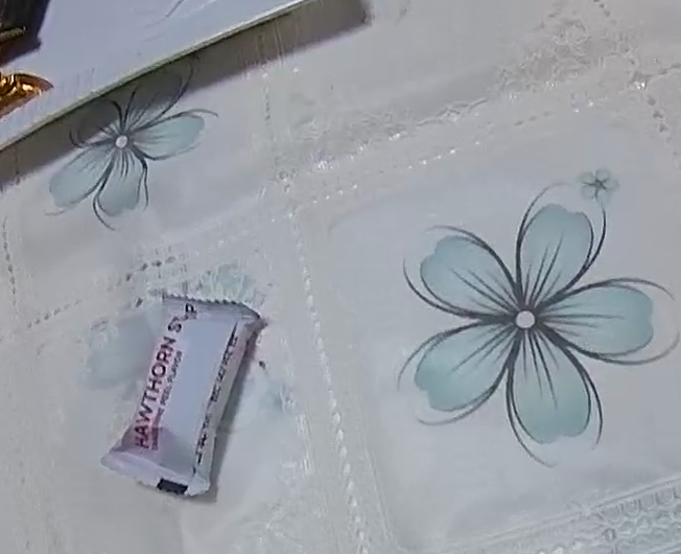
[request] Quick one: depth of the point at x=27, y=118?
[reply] 32.4 cm
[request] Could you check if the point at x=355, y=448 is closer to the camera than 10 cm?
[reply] no
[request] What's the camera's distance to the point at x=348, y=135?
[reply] 27.8 cm
